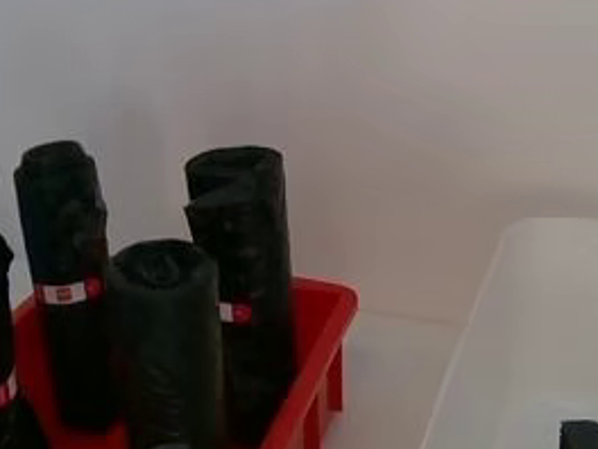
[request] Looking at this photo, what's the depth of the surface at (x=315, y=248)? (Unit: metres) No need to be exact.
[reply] 0.62 m
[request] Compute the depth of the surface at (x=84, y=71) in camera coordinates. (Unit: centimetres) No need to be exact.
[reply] 62 cm
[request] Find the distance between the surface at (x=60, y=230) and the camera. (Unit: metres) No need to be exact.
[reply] 0.45 m
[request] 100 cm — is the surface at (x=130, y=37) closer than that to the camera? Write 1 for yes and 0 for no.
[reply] 1
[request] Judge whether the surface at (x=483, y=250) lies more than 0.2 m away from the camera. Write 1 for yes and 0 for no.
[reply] 1
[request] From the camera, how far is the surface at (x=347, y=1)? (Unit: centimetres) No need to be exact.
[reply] 53 cm
